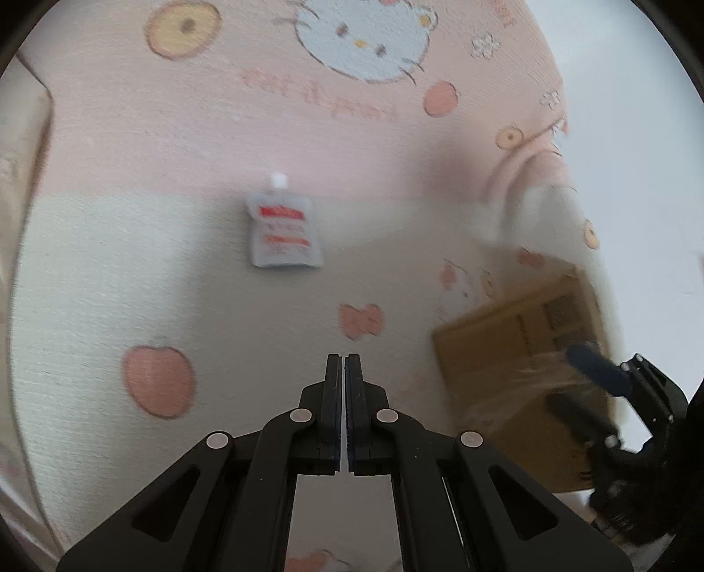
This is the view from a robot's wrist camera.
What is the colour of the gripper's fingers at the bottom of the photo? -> Black
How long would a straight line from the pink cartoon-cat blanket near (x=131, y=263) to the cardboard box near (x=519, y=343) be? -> 13.6 inches
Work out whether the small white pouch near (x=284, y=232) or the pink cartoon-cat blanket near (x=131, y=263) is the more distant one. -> the small white pouch
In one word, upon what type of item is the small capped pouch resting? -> Blanket
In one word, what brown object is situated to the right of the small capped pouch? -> Box
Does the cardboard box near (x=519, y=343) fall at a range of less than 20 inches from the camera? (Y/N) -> Y
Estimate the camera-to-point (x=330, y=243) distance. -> 10.4 inches
